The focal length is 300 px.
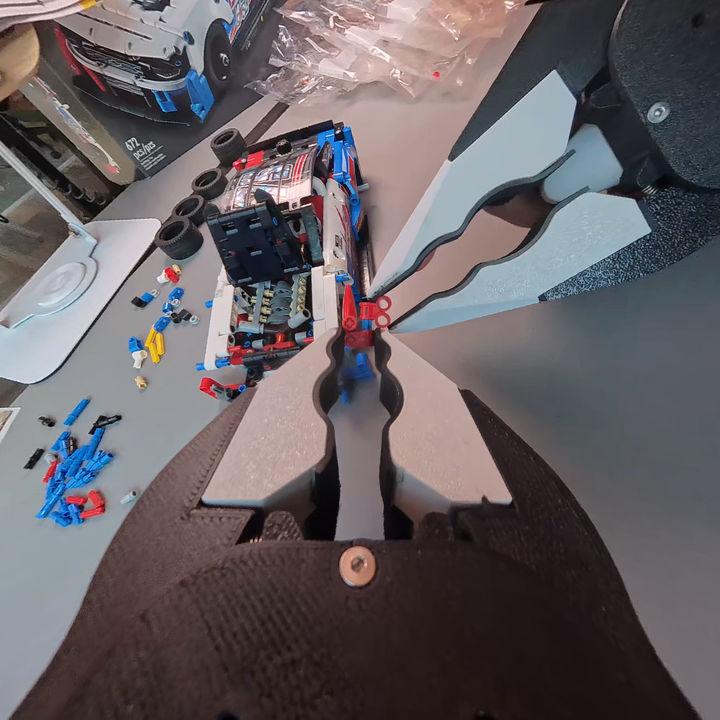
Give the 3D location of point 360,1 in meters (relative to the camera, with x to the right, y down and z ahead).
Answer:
(0.001, -0.455, 0.383)

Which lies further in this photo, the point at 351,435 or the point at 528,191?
the point at 351,435

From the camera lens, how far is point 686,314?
17.4 centimetres

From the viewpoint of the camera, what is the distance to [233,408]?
8.7 cm

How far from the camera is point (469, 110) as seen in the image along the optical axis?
0.320 meters

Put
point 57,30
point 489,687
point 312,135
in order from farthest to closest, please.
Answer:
1. point 57,30
2. point 312,135
3. point 489,687

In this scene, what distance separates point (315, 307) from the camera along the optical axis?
0.628ft

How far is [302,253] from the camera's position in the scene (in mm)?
196

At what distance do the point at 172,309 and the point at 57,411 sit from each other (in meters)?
0.129

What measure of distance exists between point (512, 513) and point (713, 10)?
0.500 feet

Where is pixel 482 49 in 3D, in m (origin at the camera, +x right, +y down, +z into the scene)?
(0.151, -0.383, 0.373)

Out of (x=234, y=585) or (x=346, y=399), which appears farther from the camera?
(x=346, y=399)

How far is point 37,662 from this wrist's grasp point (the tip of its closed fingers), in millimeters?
263

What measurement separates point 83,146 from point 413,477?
24.06 inches

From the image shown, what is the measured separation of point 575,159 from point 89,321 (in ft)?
1.350

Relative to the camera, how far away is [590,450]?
0.155 meters

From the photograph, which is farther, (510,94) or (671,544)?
(671,544)

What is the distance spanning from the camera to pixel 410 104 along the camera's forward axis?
1.168ft

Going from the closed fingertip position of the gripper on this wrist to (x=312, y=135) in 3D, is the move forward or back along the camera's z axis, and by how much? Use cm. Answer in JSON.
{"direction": "forward", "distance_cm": 13.2}

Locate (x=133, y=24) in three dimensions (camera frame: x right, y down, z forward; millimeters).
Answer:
(-265, -393, 354)

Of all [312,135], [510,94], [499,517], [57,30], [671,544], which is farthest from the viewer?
[57,30]

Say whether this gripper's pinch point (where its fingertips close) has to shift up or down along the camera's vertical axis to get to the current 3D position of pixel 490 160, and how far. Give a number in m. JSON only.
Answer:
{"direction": "up", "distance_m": 0.060}

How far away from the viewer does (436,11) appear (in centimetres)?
34.2

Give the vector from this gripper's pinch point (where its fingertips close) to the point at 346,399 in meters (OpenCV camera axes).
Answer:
(-0.009, 0.040, 0.046)

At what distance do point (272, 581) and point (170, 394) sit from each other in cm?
23.8

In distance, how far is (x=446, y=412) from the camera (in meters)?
0.087

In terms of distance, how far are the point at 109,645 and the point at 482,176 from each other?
15.6cm
